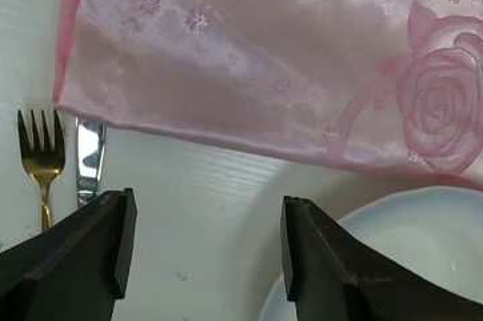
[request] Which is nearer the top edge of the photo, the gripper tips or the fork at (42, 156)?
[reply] The fork at (42, 156)
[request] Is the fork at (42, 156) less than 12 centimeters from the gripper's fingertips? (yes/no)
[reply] No
